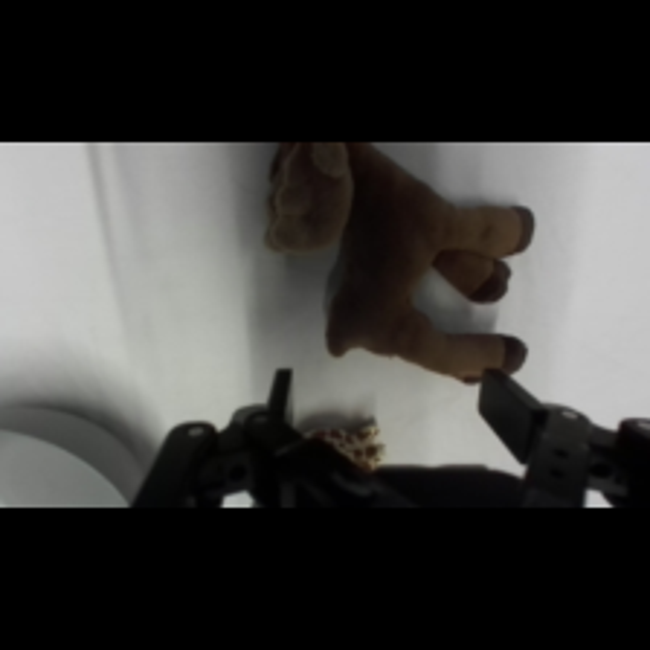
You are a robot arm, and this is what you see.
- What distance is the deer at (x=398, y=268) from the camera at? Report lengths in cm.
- 19.7 centimeters
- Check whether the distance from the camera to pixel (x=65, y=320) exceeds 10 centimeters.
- yes
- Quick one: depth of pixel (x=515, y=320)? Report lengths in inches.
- 10.2 inches
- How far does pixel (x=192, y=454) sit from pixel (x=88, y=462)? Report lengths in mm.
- 162 millimeters
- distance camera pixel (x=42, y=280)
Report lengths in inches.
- 9.0 inches
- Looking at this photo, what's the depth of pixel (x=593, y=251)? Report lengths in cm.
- 24.8 centimeters
